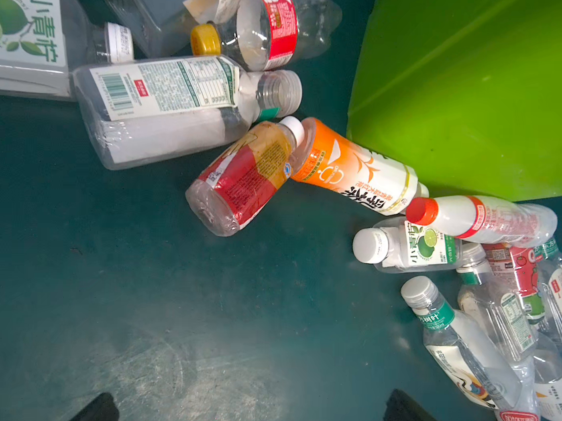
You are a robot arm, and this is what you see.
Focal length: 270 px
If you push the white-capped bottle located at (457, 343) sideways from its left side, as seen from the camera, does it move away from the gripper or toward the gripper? away from the gripper
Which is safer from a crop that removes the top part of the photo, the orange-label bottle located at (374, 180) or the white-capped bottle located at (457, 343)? the white-capped bottle
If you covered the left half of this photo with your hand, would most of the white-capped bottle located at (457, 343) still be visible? yes
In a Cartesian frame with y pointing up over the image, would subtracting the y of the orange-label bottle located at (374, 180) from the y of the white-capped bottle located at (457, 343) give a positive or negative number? negative
